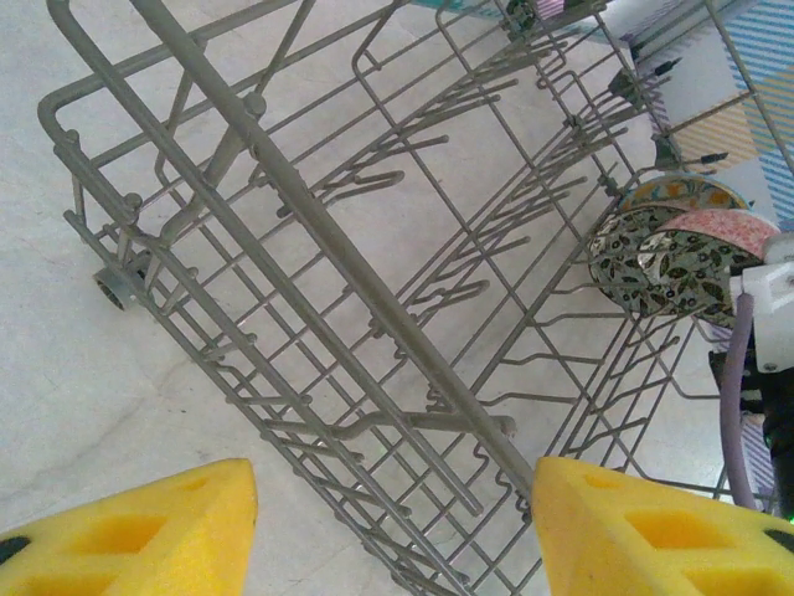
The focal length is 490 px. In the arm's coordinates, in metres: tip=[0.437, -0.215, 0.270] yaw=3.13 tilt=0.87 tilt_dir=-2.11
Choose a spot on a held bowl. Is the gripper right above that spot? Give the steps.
Held bowl: pixel (658, 263)
Going straight down, the gripper lands at: (186, 451)
Gap right in the image ~ 0.359 m
Gap up in the image ~ 0.153 m
Image right, in the arm's axes = (cos(yaw), sin(yaw)) = (cos(3.13), sin(3.13)) = (-1.000, 0.012)
Image up, in the arm's axes = (-sin(yaw), cos(yaw)) = (-0.012, -1.000)
Move = gap right * image right + gap up * image up = 0.359 * (-1.000, 0.012) + 0.153 * (-0.012, -1.000) = (-0.361, -0.149) m
Goal = tip + move = (0.437, -0.215) + (-0.361, -0.149) = (0.076, -0.364) m
Distance to move = sqrt((-0.361)**2 + (-0.149)**2) = 0.391 m
Lined up (within 0.02 m)? 0.391 >= 0.02, so no
